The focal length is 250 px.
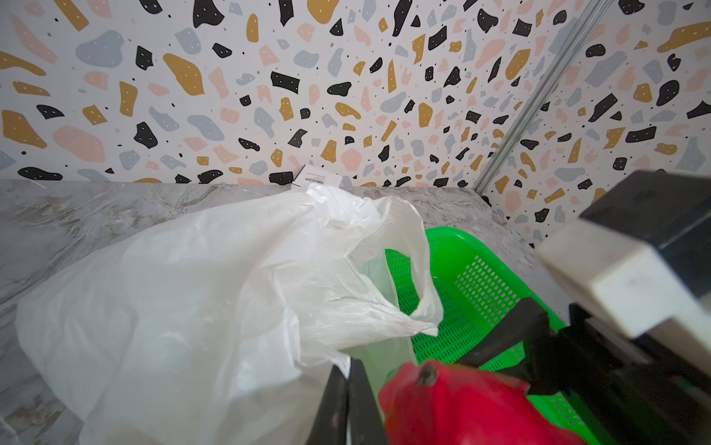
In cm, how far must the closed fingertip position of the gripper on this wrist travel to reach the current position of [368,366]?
8.6

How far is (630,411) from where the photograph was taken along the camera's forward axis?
0.115m

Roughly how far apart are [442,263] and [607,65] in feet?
1.982

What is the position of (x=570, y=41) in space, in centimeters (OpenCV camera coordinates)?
(54.3, -44.9, 61.4)

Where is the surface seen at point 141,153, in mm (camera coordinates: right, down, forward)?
(-386, -141, 454)

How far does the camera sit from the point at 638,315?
8.0 cm

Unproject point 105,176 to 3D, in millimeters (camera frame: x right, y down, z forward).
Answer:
(-454, -102, 456)

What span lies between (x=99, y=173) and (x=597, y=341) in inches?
27.25

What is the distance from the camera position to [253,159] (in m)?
0.537

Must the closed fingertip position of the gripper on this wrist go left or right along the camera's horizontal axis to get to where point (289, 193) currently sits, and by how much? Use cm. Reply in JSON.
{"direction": "left", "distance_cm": 4.9}

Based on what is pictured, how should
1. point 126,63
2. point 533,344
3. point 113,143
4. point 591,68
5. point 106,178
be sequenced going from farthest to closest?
point 591,68 → point 106,178 → point 113,143 → point 126,63 → point 533,344

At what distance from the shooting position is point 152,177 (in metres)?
0.487

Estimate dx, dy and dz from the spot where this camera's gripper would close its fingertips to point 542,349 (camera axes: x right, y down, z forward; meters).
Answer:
(0.128, 0.020, 0.070)

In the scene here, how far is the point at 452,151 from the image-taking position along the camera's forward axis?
2.410 feet

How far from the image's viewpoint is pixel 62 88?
0.362 metres

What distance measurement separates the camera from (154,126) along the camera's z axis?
434 millimetres

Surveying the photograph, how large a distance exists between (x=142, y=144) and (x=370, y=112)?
45.0 centimetres

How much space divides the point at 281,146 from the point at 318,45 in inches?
7.62

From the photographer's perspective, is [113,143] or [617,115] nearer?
[113,143]

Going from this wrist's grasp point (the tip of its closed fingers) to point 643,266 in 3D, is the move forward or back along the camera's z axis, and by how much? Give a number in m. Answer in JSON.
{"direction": "back", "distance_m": 0.019}

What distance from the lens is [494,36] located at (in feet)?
1.797

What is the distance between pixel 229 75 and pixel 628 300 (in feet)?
1.752

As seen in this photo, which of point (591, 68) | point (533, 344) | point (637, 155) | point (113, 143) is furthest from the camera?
point (591, 68)

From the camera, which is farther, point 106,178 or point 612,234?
point 106,178

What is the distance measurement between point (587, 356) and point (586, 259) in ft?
0.323

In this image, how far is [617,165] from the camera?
0.574 meters

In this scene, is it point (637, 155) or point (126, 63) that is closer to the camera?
point (126, 63)
